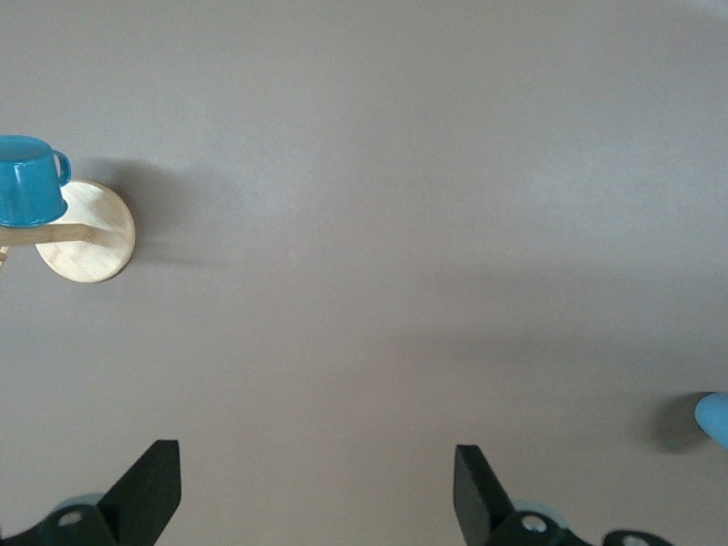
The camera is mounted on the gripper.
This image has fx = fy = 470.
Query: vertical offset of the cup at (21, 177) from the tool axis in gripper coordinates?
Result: Up 0.149 m
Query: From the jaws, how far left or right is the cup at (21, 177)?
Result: Left 0.302 m
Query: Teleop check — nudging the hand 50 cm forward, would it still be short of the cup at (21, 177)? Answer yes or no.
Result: No
